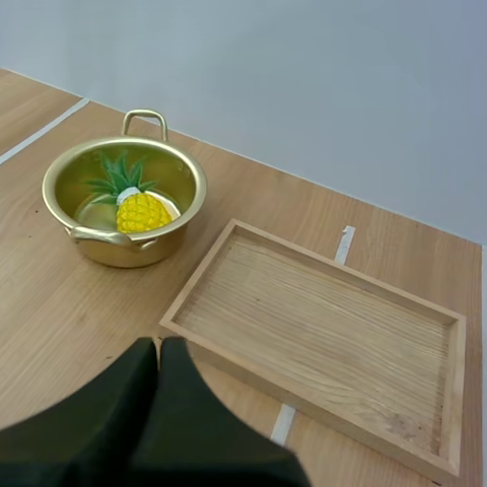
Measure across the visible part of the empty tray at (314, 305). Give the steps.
Actual size ≈ 26.1 cm
Edges: (196, 268), (462, 405)
Size in the image = √((462 - 196)² + (405 - 268)²) = 299 px
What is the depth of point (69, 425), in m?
0.06
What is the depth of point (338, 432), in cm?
32.6
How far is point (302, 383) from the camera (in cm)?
34.4
